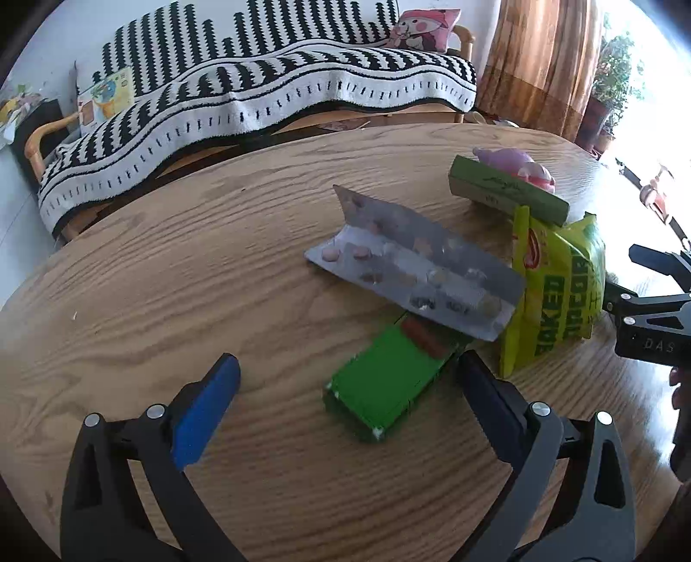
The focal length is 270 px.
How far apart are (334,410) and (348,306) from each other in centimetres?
5.3

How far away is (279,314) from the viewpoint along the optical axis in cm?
13.1

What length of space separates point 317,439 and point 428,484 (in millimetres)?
52

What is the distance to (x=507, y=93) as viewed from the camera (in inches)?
53.55

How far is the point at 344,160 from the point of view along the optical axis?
22.0cm

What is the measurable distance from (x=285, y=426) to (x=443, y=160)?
0.249 meters

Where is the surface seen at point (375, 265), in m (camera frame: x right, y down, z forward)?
(0.014, -0.007, 0.127)

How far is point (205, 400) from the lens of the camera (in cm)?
7.8

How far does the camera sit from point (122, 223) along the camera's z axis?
183 millimetres

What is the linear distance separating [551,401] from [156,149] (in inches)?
33.28

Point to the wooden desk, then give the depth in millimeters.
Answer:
[172, 268], 150 millimeters

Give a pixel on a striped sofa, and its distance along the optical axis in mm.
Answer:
(258, 87), 533 mm

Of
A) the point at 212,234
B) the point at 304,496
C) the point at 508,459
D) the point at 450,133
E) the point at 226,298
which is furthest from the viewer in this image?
the point at 450,133

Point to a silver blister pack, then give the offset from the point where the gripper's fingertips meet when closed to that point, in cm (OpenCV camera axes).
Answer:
(414, 268), offset (2.9, -4.0, -2.0)

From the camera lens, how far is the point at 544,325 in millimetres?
94

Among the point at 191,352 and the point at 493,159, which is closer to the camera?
the point at 191,352

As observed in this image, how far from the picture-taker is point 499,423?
6.9 cm

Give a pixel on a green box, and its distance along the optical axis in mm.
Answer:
(388, 389), 89 mm

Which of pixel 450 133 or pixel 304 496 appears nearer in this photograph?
pixel 304 496

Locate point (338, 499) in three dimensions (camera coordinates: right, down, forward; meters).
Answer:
(-0.003, 0.089, 0.080)

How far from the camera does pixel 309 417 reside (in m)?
0.102
